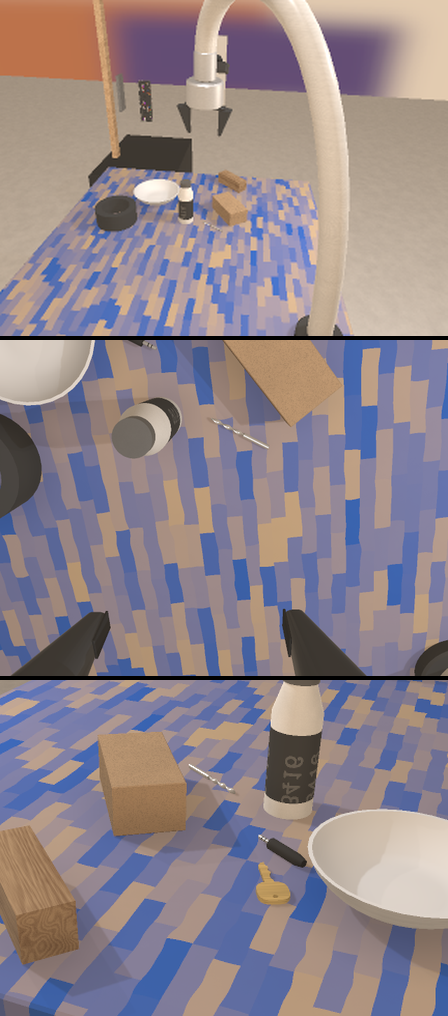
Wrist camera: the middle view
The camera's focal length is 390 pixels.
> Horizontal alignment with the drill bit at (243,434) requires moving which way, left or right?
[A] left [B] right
[B] right
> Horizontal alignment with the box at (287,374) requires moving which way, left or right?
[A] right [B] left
[A] right
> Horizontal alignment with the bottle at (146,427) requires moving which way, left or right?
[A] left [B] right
[A] left
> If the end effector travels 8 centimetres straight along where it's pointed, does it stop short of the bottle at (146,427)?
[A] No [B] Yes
[B] Yes
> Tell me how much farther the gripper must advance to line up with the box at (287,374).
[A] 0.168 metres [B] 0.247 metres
[B] 0.247 metres
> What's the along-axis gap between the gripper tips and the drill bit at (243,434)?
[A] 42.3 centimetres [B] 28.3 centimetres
[B] 28.3 centimetres
